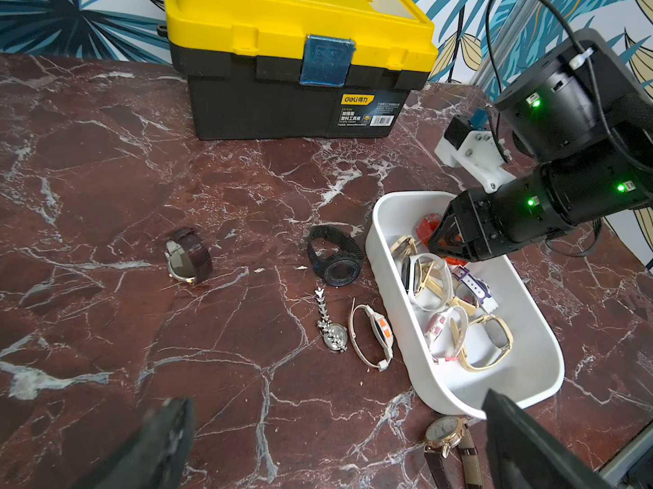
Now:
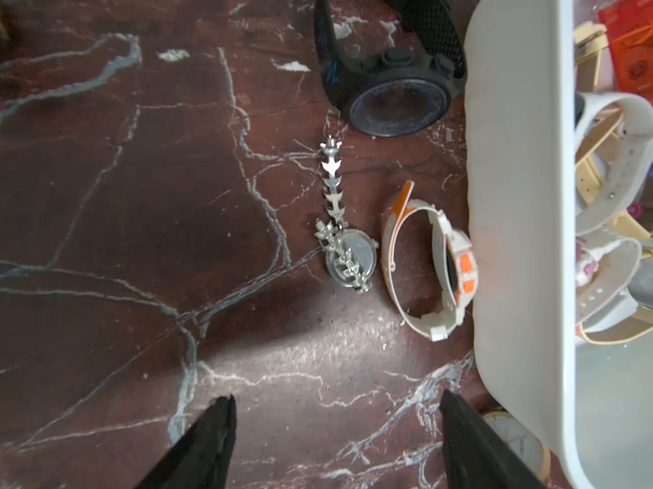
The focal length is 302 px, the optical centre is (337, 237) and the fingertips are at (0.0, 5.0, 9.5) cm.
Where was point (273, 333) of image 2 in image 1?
[303, 377]
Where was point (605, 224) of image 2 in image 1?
[451, 306]
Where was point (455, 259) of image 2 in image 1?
[378, 323]
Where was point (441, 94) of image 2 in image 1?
[355, 264]
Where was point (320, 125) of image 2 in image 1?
[314, 285]
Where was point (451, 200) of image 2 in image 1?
[378, 309]
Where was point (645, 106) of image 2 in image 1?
[437, 258]
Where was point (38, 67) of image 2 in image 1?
[215, 280]
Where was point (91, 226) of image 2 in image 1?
[228, 332]
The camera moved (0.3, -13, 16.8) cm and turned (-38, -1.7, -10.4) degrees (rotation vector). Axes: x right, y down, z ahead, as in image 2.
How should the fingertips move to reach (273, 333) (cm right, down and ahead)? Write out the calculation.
In image 1: (303, 377)
Lens distortion: small
Without the rotation = (303, 377) rotated by (38, 1.7, 10.4) degrees = (309, 160)
Parallax in y = 160 − 333 = -173 px
Pixels from centre = 160 − 237 = -77 px
Depth = (focal length × move down − pixels from centre × move ahead) / parallax = (302 × (-13) − (-77) × 16.8) / (-173) = (-3926 − (-1293.6)) / (-173) = -2632.4 / (-173) = 15.2 cm
Right of the camera ≈ -3.3 cm
Down from the camera ≈ 4.6 cm
From the fingertips = (right, down, depth) − fingertips = (-3.3, 4.6, 15.2) − (0.0, 5.0, 9.5) = (-3.3, -0.4, 5.7) cm
Would closing now pinch that exact spot? no
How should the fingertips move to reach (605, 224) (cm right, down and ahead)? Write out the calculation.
In image 1: (451, 306)
Lens distortion: small
Without the rotation = (451, 306) rotated by (38, 1.7, 10.4) degrees = (472, 119)
Parallax in x = 472 − 605 = -133 px
Pixels from centre = 472 − 337 = 135 px
Depth = (focal length × move right − pixels from centre × move ahead) / parallax = (302 × 0.3 − 135 × 16.8) / (-133) = (90.6 − 2268) / (-133) = -2177.4 / (-133) = 16.4 cm
Right of the camera = (x − centre x) × depth / focal length = (605 − 337) × 16.4 / 302 = 14.6 cm
Down from the camera = (y − centre y) × depth / focal length = (224 − 237) × 16.4 / 302 = -0.7 cm
From the fingertips = (right, down, depth) − fingertips = (14.6, -0.7, 16.4) − (0.0, 5.0, 9.5) = (14.6, -5.7, 6.9) cm
Would closing now pinch that exact spot? no
